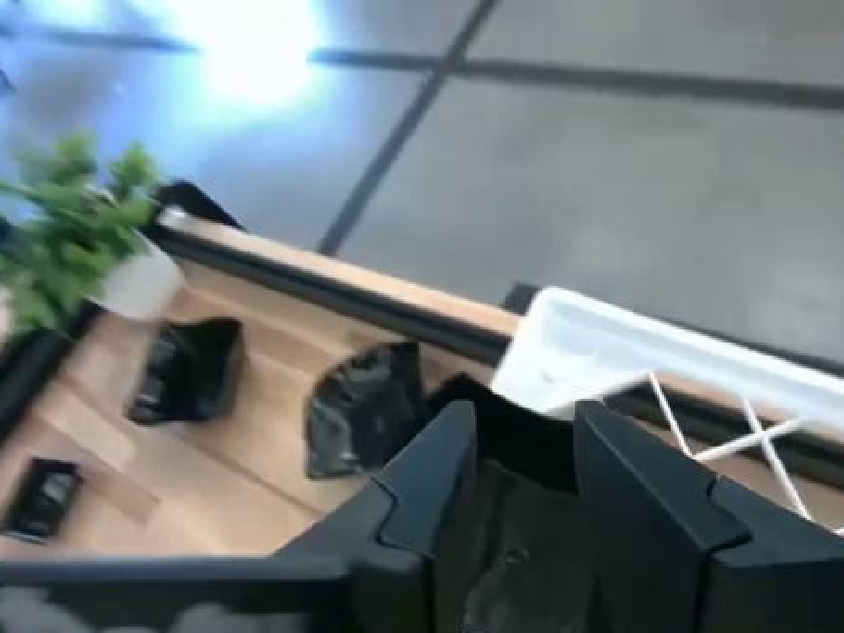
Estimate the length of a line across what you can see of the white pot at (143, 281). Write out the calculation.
Real span: about 6.3 cm
Edges: (121, 314), (166, 255)
Span in the image = sqrt((166 - 121)^2 + (314 - 255)^2) = 74 px
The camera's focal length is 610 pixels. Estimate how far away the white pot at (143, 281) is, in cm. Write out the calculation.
Distance from the camera = focal length * real span / span in the image = 610 * 6.3 / 74 = 51.9 cm
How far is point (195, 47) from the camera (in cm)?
256.4
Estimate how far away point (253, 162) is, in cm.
203.6
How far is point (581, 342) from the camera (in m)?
0.23
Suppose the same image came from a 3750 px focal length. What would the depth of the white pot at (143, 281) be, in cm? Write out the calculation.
Distance from the camera = focal length * real span / span in the image = 3750 * 6.3 / 74 = 319.3 cm
